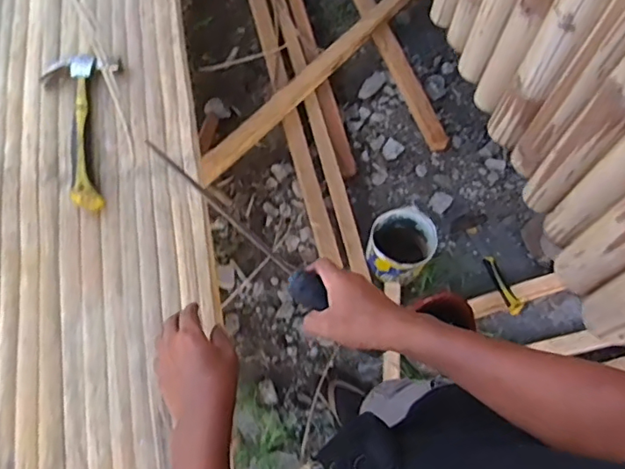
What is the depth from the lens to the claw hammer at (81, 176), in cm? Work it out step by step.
Edges: (93, 55), (74, 204)
True size across the view ≈ 21.5 cm
Size in pixels = √((93 − 74)² + (204 − 55)²) = 150 px
Focal length ≈ 540 px
Distance = focal length × true size ÷ size in pixels = 540 × 21.5 ÷ 150 = 77.4 cm
